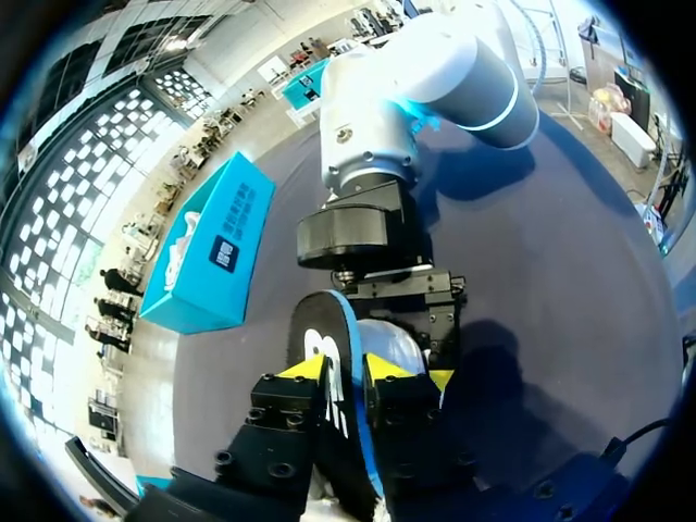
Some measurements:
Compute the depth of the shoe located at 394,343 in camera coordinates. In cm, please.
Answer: 14.3 centimeters.
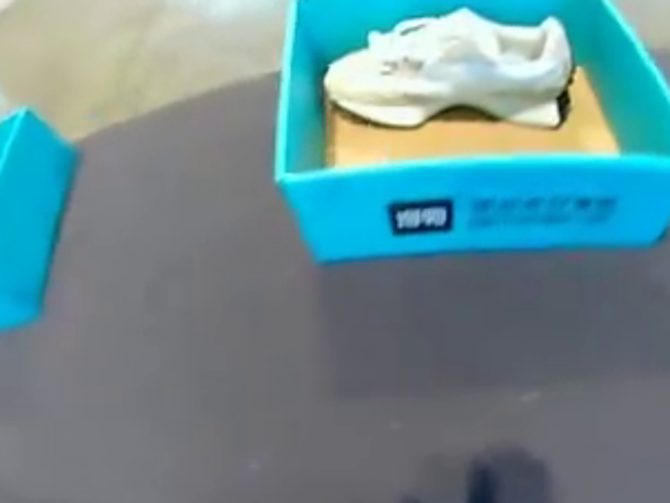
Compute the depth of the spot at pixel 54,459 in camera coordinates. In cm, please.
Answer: 44.7 centimeters.
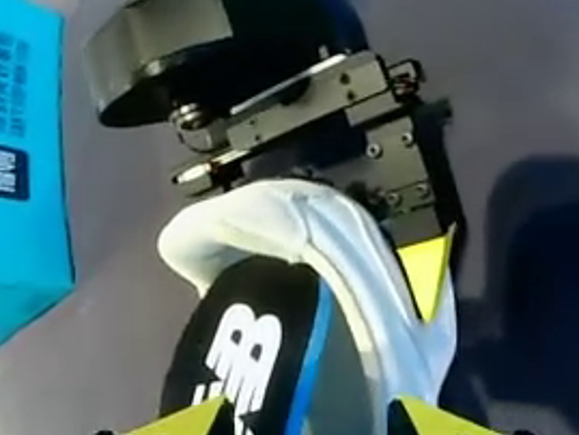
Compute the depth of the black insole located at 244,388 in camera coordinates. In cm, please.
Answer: 12.8 centimeters.
